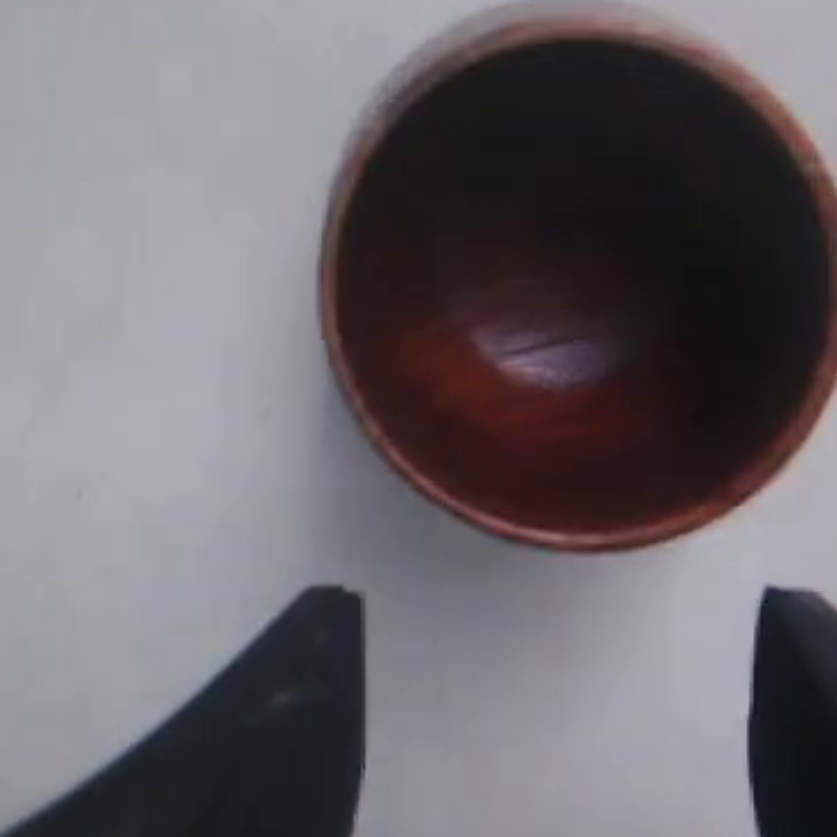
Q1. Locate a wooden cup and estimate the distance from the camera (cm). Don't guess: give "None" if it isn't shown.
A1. (586, 285), 20.3cm

